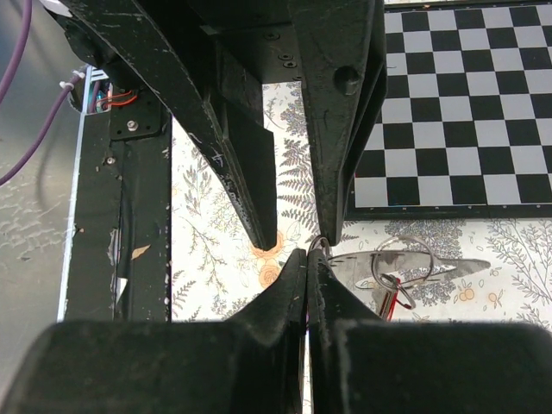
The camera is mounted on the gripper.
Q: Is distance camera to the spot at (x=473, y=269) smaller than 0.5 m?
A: Yes
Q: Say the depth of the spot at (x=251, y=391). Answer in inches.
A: 1.5 in
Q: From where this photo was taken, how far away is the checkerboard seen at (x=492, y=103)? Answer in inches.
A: 16.9 in
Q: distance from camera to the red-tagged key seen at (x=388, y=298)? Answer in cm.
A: 38.8 cm
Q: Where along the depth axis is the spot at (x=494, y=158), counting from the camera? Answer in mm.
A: 405 mm
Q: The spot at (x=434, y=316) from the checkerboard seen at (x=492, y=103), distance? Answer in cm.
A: 26.4 cm
